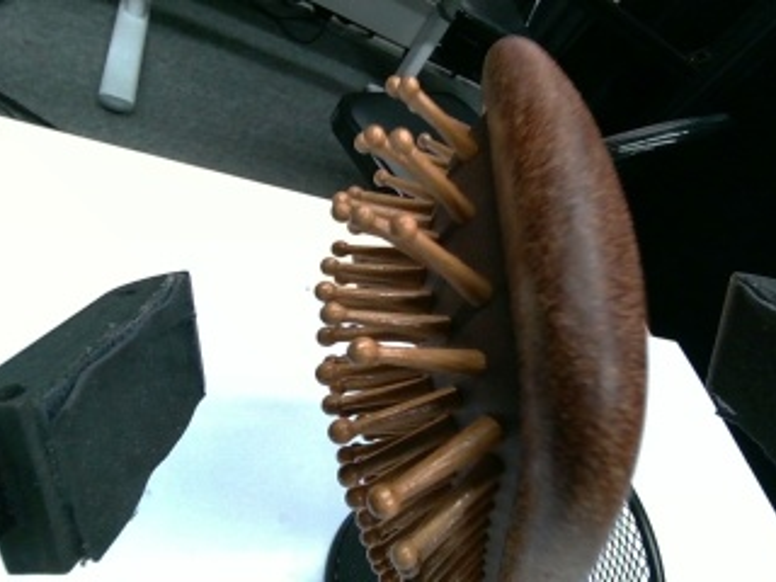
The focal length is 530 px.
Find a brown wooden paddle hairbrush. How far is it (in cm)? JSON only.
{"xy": [483, 381], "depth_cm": 5.9}
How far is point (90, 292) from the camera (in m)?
0.23
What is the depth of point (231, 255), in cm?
29.0
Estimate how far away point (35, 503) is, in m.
0.06
